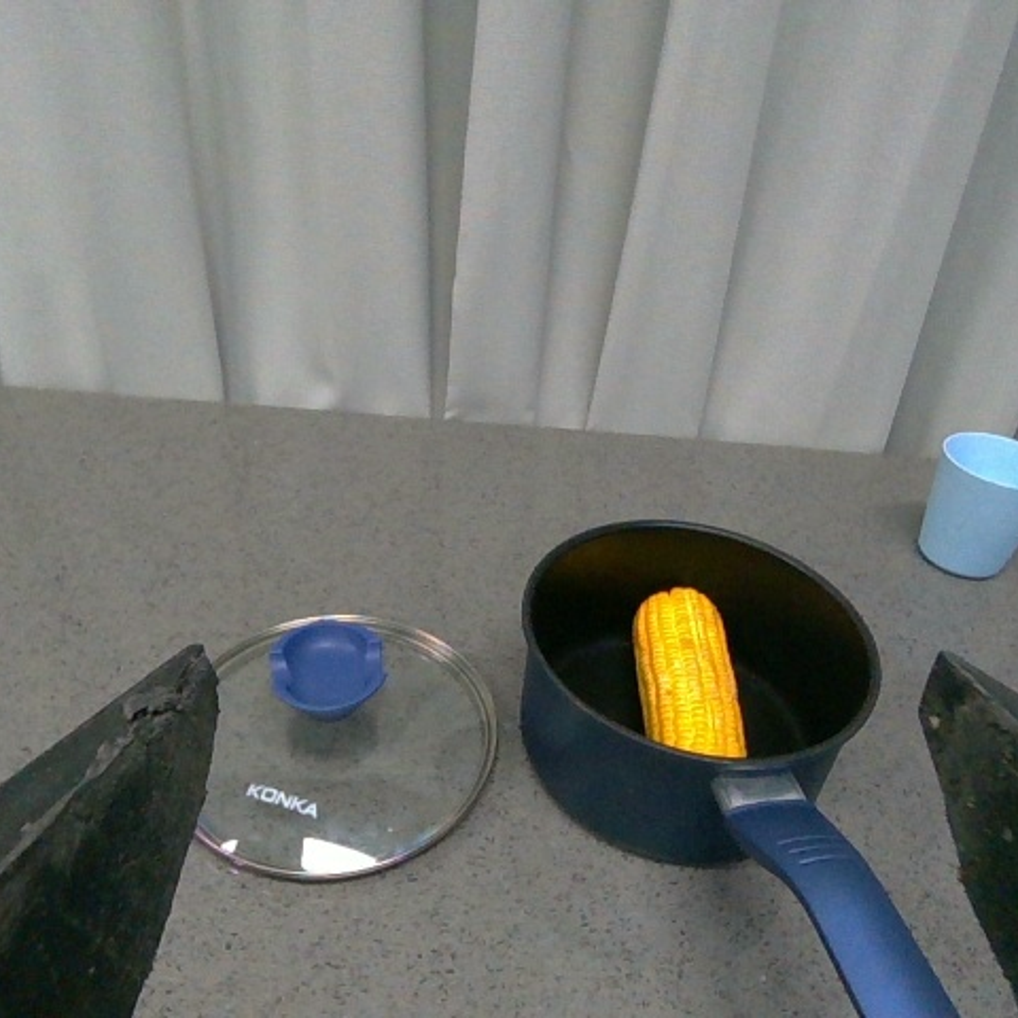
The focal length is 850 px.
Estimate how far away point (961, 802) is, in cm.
9.1
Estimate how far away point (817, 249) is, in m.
0.645
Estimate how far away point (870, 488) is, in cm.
69.4
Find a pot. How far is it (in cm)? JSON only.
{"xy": [667, 804], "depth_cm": 35.8}
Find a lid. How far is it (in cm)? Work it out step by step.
Pixel: (365, 751)
Edges: (336, 879), (364, 618)
Size in pixels = √((364 − 336)² + (879 − 618)²) = 262 px
Physical size ≈ 12.4 cm
Depth = focal length × physical size / size in pixels = 850 × 12.4 / 262 = 40.2 cm
